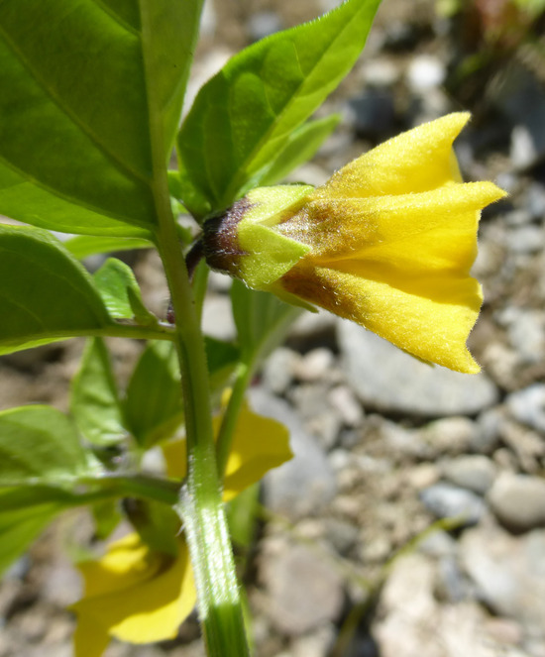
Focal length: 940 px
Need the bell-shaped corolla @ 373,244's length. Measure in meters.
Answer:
around 0.017 m
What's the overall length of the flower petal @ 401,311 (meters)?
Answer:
Roughly 0.012 m.
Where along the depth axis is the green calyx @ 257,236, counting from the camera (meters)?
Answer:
It's about 0.061 m away.
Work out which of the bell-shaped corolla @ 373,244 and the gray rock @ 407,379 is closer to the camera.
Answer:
The bell-shaped corolla is in front.
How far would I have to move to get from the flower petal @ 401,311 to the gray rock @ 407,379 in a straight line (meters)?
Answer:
Close to 0.137 m.
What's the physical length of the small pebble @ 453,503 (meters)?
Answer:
About 0.013 m.
